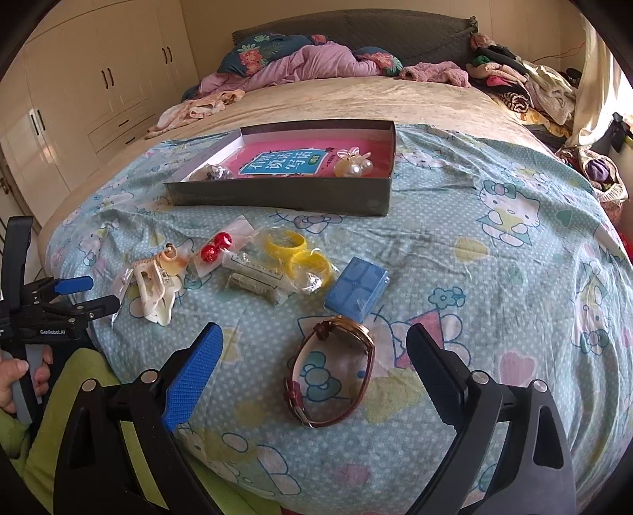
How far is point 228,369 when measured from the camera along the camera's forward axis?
0.156 metres

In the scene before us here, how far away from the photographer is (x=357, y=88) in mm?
805

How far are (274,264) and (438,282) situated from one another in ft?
0.430

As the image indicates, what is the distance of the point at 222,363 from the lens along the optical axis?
0.522 feet

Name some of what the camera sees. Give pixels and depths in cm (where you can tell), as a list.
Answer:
- brown-strapped watch (336, 372): 14.8 cm
- shallow grey box (285, 194): 24.4 cm
- blue box (356, 287): 16.5 cm
- headboard (409, 38)
- pearl clip (354, 163): 26.0 cm

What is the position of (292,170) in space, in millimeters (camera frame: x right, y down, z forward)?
(-29, -121, 315)

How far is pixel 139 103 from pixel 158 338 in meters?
2.620

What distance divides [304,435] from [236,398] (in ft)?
0.176

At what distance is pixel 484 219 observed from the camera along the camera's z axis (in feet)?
0.667

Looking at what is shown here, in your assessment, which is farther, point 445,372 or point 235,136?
point 235,136

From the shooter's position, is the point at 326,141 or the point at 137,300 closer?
the point at 137,300

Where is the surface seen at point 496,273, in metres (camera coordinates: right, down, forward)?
(0.155, 0.011, 0.164)

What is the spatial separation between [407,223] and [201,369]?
207 millimetres

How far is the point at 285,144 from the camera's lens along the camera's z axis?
400mm

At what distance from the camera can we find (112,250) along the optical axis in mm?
268

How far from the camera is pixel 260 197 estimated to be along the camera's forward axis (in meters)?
0.256

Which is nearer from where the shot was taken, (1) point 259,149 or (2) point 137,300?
(2) point 137,300

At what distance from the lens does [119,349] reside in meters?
0.180
